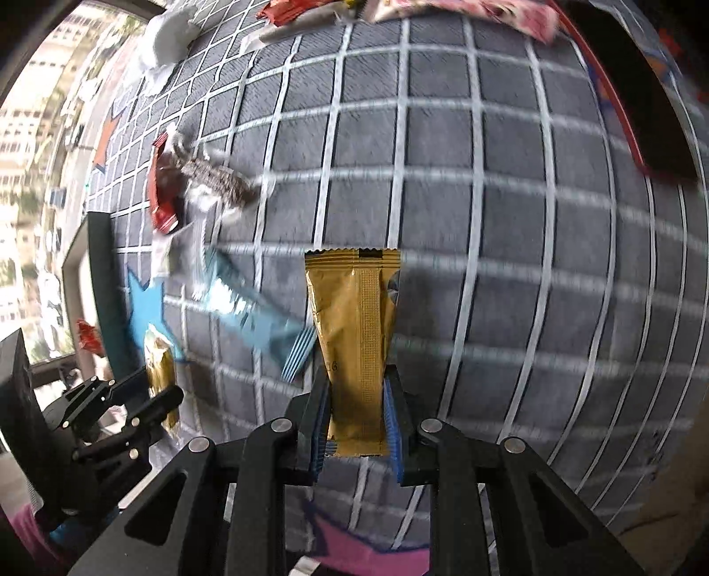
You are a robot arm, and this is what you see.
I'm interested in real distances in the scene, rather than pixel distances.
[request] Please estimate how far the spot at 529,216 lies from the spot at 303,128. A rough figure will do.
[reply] ~138 millimeters
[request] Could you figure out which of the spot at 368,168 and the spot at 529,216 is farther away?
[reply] the spot at 368,168
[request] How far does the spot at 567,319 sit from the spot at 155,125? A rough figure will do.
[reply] ~394 millimeters
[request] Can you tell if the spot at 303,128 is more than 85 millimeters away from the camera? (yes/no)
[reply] yes
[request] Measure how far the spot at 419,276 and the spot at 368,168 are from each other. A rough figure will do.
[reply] ~64 millimeters
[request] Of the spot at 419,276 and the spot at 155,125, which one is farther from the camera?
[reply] the spot at 155,125
